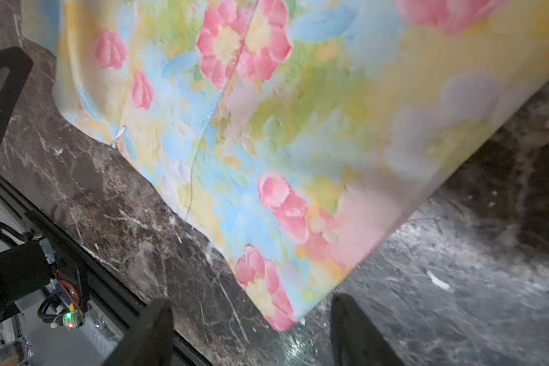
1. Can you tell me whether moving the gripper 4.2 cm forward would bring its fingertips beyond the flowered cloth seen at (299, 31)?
No
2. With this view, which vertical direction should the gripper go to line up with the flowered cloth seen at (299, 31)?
up
